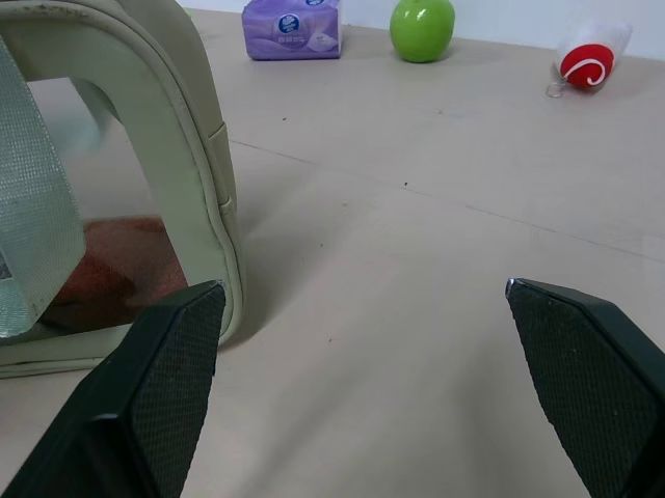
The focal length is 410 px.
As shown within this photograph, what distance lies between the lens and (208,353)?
0.088 meters

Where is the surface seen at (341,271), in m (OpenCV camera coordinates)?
(0.008, 0.012, 0.221)

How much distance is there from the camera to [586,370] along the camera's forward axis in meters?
0.072

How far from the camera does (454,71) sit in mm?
434

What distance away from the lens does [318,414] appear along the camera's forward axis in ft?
0.531

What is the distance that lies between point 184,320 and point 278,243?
6.56 inches

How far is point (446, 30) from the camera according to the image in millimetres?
467

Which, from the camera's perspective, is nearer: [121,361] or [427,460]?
[121,361]

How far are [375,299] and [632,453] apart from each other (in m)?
0.145

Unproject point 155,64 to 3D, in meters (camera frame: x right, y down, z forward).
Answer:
(-0.051, -0.054, 0.120)

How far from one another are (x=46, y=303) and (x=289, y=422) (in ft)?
0.336

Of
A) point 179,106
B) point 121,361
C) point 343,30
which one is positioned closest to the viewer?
point 121,361

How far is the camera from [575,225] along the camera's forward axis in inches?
9.43

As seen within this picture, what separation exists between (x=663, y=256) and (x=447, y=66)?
0.307 m

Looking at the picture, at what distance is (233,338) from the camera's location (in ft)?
0.630

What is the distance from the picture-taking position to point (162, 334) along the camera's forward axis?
6.9 centimetres

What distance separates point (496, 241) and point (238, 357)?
154 millimetres

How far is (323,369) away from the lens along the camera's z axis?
17.7 cm

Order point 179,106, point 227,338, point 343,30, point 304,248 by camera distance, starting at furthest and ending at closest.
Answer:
1. point 343,30
2. point 304,248
3. point 227,338
4. point 179,106

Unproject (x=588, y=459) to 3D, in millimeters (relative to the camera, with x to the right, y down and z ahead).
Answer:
(46, 37, 72)

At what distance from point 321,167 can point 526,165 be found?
146 mm

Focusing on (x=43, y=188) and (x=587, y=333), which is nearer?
(x=587, y=333)

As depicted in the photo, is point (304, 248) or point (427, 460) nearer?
point (427, 460)
